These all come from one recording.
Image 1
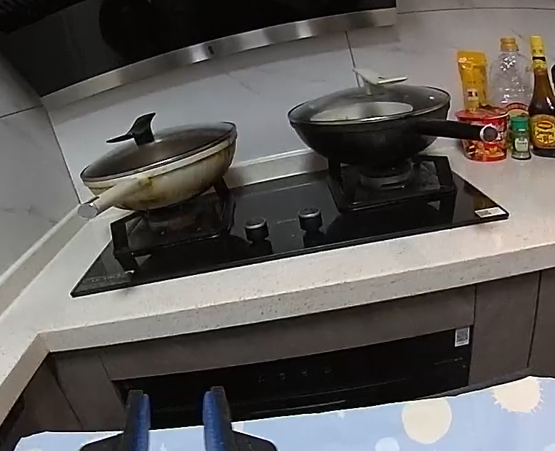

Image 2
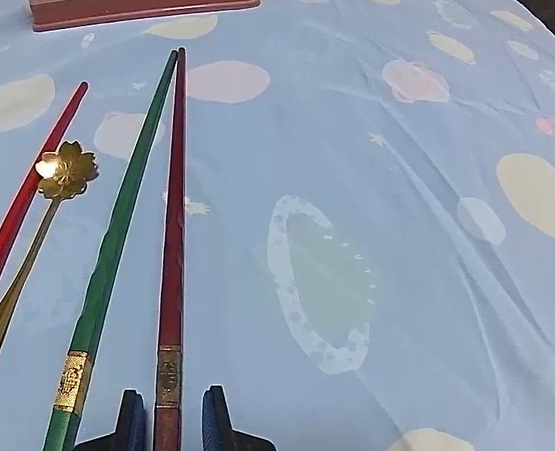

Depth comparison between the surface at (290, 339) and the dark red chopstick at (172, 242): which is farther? The dark red chopstick at (172, 242).
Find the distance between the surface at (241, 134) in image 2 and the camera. 203 millimetres.
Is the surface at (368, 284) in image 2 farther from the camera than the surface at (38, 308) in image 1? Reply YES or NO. NO.
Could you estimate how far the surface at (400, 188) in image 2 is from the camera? 184 millimetres.
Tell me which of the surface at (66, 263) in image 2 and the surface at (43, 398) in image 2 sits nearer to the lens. The surface at (43, 398) in image 2.
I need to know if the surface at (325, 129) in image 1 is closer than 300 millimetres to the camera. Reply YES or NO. NO.
